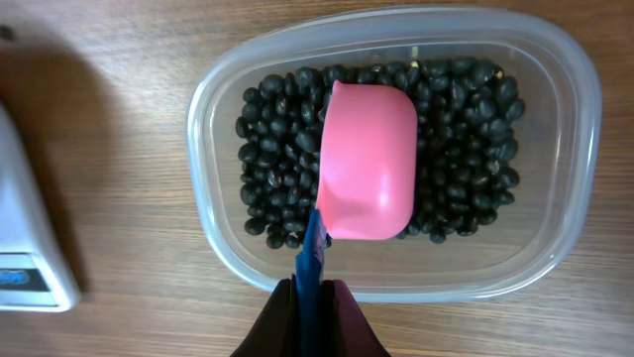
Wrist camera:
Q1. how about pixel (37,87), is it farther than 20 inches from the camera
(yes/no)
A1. no

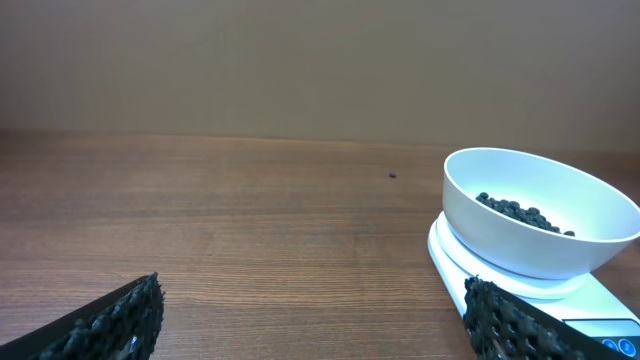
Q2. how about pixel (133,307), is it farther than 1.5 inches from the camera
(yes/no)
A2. yes

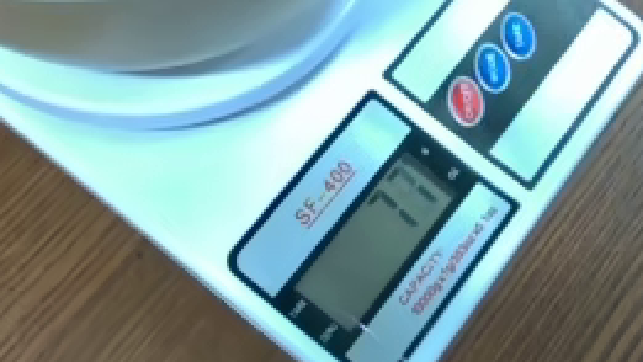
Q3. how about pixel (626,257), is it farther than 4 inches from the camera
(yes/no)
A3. yes

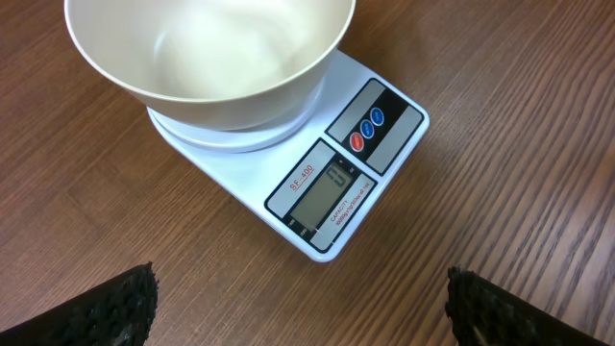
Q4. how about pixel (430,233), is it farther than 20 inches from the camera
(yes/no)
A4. no

